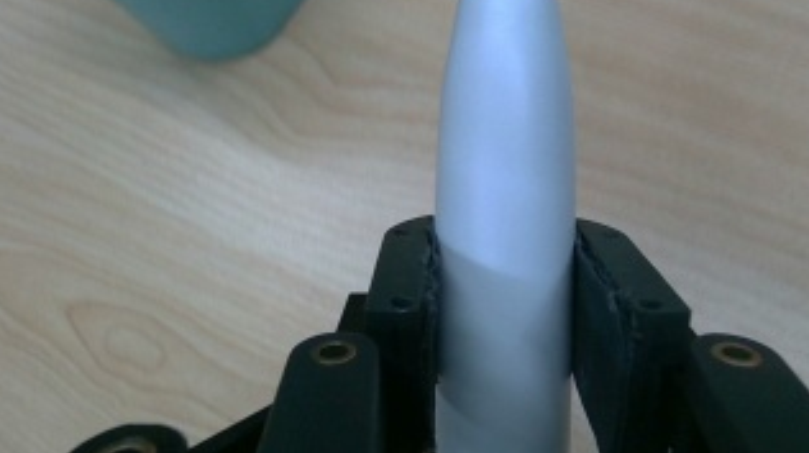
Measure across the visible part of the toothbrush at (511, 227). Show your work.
Real span ≈ 2.3 cm
Edge pixels: (436, 227), (574, 227)
Span in the image = 574 − 436 = 138 px
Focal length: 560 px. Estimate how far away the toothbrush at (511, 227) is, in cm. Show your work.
Distance from the camera = focal length × real span ÷ span in the image = 560 × 2.3 ÷ 138 = 9.3 cm
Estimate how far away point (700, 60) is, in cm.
20.1
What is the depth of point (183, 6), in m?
0.201
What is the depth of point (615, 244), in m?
0.094
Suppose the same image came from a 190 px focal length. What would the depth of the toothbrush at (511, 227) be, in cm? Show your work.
Distance from the camera = focal length × real span ÷ span in the image = 190 × 2.3 ÷ 138 = 3.2 cm
